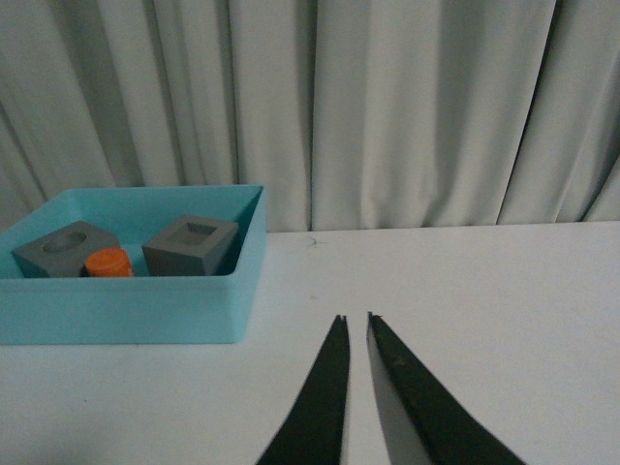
distance between the point at 92,72 and the point at 343,295 (centimetres)	47.5
estimated 3D distance, the point at 90,401 to the point at 252,252 (centimetres)	23.5
the point at 220,305 z-depth (centimetres)	41.1
measured depth of the point at 252,252 (centimetres)	49.2
more remote of the point at 90,401 and the point at 343,295	point at 343,295
dist the point at 184,399 to the point at 220,305 (centimetres)	10.0
